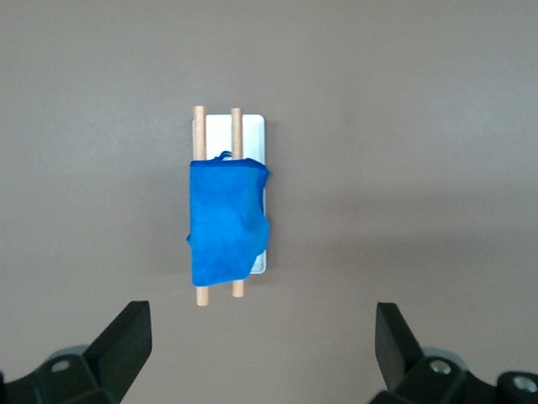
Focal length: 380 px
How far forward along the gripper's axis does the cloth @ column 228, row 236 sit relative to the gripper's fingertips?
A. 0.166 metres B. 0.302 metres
B.
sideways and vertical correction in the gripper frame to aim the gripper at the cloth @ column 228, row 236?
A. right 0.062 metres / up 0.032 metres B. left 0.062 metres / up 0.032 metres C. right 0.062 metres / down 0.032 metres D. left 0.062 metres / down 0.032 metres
D.
